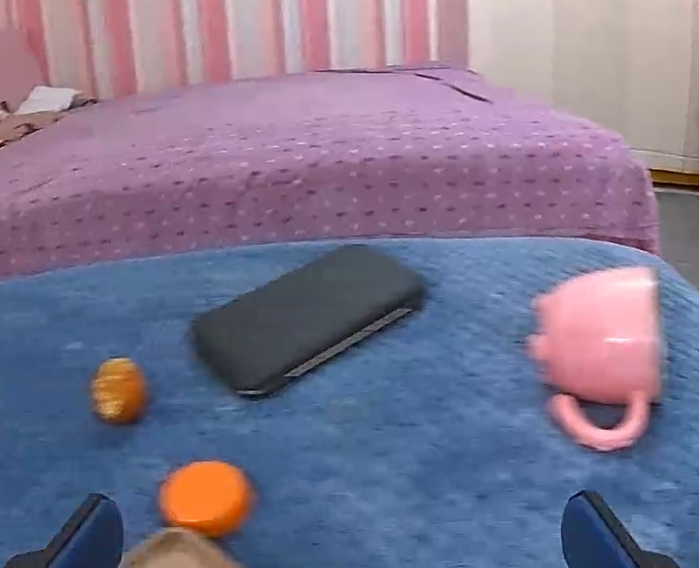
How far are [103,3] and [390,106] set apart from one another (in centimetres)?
218.1

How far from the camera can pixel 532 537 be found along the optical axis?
0.205 meters

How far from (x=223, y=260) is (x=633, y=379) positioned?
312 millimetres

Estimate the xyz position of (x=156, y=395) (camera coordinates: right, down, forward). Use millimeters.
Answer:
(-116, 65, 303)

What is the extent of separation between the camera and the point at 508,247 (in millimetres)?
435

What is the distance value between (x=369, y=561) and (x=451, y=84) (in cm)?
174.6

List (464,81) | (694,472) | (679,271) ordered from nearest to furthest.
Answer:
(694,472) → (679,271) → (464,81)

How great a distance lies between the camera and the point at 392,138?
0.984 m

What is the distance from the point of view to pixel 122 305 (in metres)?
0.383

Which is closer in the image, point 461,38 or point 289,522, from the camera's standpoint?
point 289,522

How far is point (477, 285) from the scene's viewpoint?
0.385m

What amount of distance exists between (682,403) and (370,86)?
1.559 metres

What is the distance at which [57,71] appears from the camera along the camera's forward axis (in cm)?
256.5

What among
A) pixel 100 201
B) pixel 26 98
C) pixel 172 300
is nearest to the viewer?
pixel 172 300

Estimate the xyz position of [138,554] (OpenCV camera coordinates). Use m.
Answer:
(-0.092, 0.114, 0.198)

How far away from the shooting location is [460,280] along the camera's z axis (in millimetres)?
391

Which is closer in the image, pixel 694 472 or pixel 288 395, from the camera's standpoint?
pixel 694 472

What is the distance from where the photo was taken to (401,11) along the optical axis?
2.607 m

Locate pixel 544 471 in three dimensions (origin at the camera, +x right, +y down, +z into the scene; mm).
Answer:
(96, 89, 239)

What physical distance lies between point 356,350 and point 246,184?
2.218 feet

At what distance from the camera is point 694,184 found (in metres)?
2.421

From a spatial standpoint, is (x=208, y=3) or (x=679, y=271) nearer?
(x=679, y=271)

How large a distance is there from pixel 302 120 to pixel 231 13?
1.849 m
